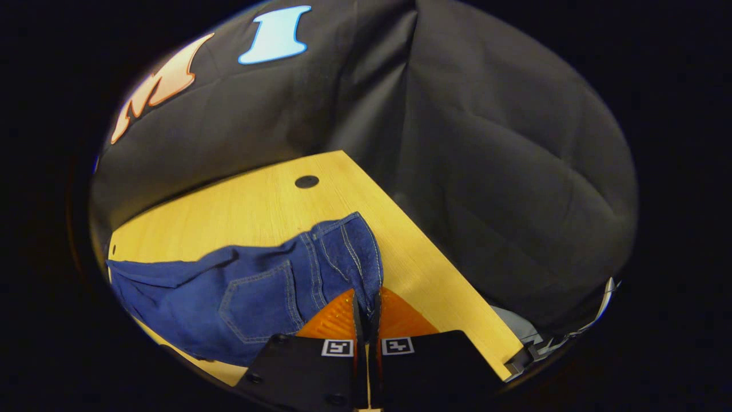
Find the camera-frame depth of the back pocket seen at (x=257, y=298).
15.8 cm
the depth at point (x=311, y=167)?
40.7 cm
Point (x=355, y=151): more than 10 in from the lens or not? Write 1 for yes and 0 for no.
1
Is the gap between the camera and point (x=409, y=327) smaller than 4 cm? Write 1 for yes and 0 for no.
0
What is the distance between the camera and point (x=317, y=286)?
17.9 cm
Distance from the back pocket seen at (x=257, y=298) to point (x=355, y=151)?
47.1 cm
